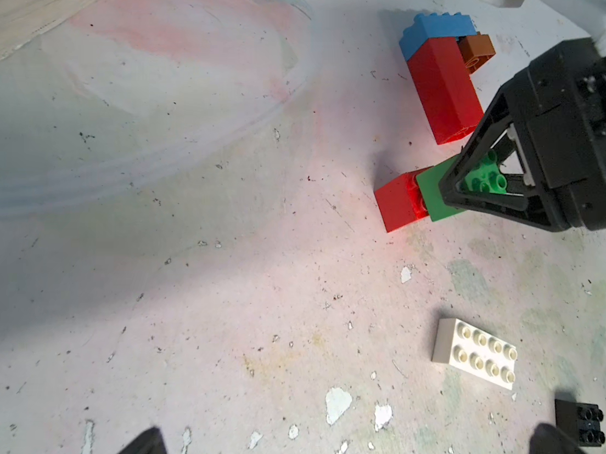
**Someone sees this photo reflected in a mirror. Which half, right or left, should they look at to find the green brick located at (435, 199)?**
Left.

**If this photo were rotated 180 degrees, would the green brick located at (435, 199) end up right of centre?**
No.

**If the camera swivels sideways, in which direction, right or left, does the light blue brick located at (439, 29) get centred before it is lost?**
Right.

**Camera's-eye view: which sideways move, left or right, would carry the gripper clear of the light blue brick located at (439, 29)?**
Left.

